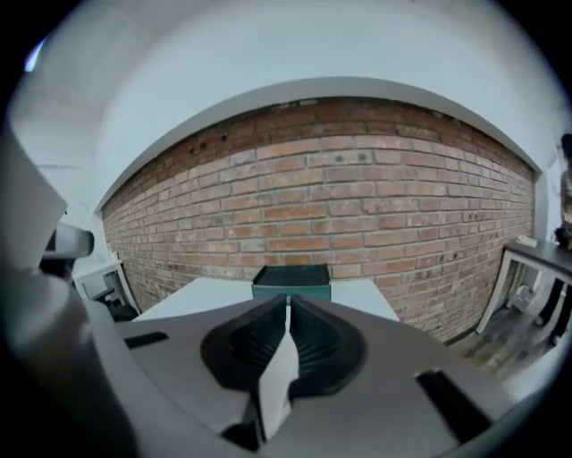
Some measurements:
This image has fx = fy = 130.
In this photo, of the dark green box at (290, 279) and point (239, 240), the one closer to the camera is the dark green box at (290, 279).
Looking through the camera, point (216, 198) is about 53.9 cm away.
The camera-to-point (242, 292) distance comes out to 48.9 cm.
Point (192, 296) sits 44.8 cm from the camera.
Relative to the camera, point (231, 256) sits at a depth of 56.3 cm.
